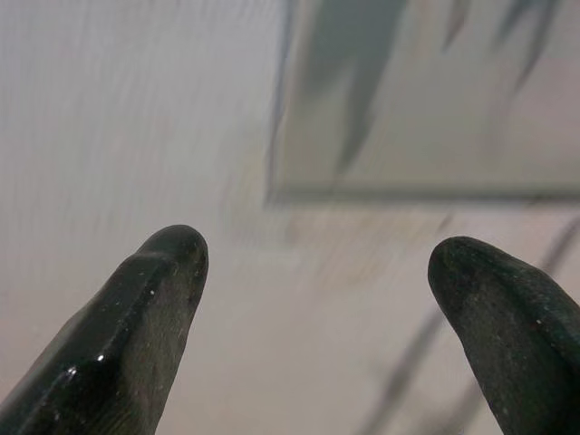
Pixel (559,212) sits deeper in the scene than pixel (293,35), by seven centimetres.
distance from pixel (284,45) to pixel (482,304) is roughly ten centimetres
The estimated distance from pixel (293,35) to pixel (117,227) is ten centimetres.
